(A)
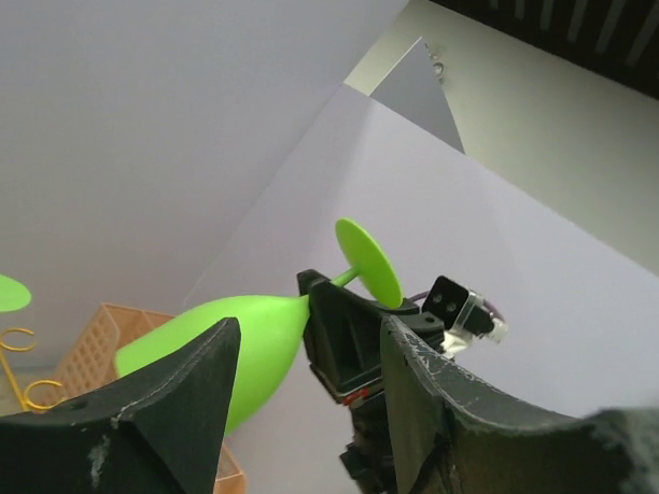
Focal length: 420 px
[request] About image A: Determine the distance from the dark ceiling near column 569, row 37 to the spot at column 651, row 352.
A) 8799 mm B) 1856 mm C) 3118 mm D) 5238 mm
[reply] B
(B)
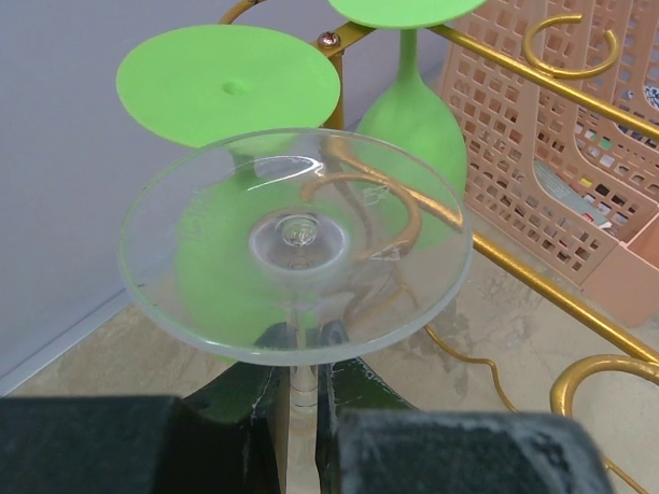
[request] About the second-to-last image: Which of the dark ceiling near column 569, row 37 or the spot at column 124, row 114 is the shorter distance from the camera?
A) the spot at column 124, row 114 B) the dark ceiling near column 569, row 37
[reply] A
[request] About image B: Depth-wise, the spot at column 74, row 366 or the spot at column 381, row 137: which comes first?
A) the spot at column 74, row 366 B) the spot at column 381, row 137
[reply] B
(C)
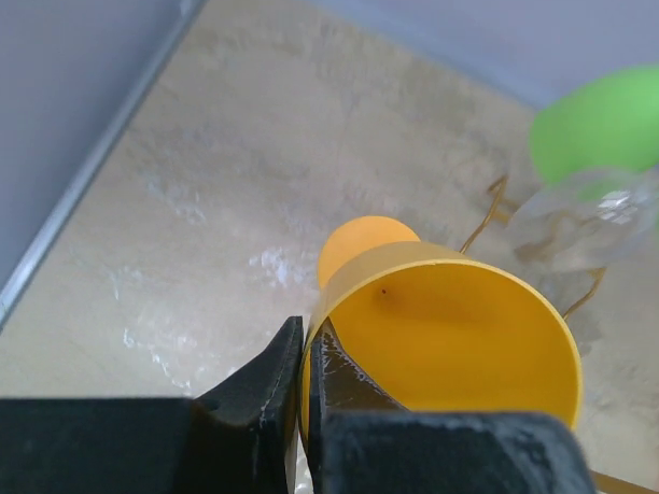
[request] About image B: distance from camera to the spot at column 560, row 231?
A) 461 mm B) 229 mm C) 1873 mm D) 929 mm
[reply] A
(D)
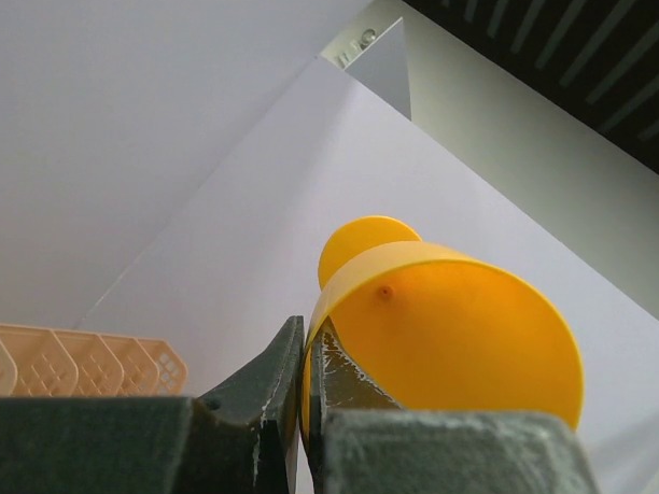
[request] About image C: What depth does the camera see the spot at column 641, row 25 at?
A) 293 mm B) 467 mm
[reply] B
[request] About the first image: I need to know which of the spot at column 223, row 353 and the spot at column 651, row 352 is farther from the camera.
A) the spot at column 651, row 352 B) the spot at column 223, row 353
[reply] A
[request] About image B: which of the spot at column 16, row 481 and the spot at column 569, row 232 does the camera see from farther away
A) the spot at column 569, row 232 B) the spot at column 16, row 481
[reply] A
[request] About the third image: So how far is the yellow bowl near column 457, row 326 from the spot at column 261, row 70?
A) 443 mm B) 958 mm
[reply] A
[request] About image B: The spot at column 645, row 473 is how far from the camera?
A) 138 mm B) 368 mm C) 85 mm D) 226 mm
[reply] B
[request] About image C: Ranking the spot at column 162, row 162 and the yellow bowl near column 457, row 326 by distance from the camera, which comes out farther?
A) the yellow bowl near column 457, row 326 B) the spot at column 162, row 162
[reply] B
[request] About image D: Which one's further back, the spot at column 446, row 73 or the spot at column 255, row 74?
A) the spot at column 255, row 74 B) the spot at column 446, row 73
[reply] B
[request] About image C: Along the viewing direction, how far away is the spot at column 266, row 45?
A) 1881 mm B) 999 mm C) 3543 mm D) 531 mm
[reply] D
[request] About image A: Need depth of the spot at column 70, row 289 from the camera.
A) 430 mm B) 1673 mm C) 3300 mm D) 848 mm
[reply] D
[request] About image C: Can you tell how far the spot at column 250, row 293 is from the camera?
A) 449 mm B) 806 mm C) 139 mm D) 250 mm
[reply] A
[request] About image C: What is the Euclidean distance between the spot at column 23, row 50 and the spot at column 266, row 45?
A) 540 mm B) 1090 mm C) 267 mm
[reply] C
